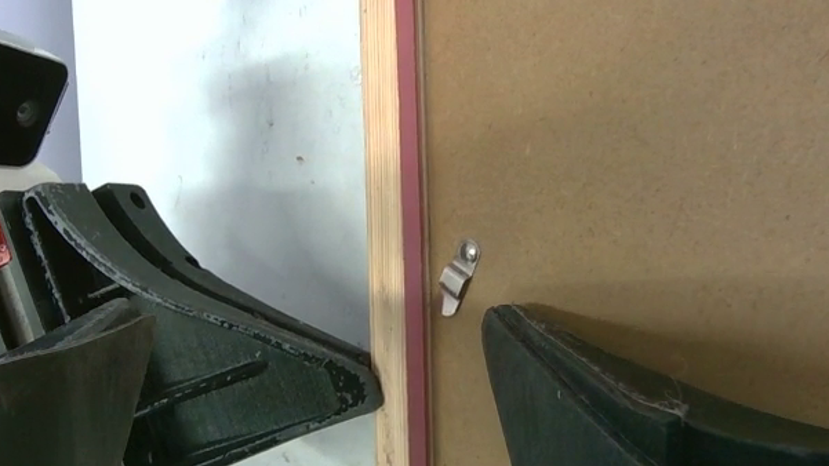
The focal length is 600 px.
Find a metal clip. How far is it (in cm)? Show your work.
Location: (454, 276)
Edges: (440, 313), (472, 240)
Size in the image = √((472 - 440)² + (313 - 240)²) = 80 px
Physical size ≈ 2.4 cm
Depth = focal length · physical size / size in the image = 600 · 2.4 / 80 = 18.0 cm
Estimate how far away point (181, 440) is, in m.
0.183
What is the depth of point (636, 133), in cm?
12.7
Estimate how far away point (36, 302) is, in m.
0.175
